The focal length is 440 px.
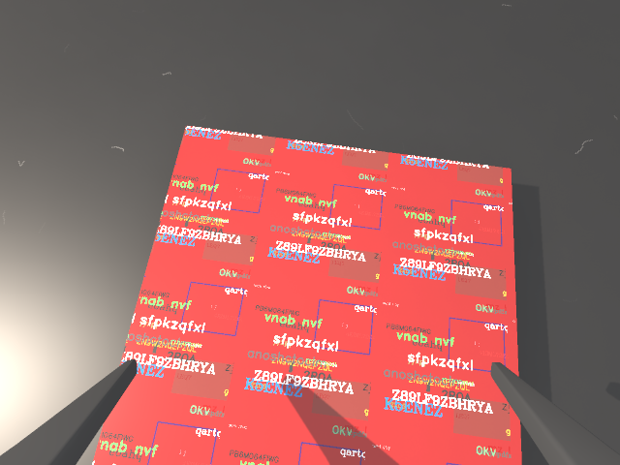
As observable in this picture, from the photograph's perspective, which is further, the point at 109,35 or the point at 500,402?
the point at 109,35

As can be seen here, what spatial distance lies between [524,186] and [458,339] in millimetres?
103

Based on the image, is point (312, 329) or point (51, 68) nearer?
point (312, 329)

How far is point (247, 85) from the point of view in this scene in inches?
10.09

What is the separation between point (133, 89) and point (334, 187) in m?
0.135

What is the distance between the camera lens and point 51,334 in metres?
0.203

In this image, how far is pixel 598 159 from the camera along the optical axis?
0.246 meters

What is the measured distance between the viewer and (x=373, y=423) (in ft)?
0.564

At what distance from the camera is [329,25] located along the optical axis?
0.275 meters

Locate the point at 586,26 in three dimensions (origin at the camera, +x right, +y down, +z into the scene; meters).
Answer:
(0.175, -0.130, 0.282)

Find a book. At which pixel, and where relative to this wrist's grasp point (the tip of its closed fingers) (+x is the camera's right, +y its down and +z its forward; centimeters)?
(322, 311), offset (0.4, -0.7, 5.5)

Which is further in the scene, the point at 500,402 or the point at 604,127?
the point at 604,127

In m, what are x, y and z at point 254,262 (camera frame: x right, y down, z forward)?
(-0.024, 0.013, 0.194)

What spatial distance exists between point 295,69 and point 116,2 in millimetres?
122

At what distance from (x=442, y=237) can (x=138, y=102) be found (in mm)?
180

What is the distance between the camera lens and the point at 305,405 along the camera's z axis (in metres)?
0.173

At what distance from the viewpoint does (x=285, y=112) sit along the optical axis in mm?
250

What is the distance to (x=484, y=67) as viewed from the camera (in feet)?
0.876
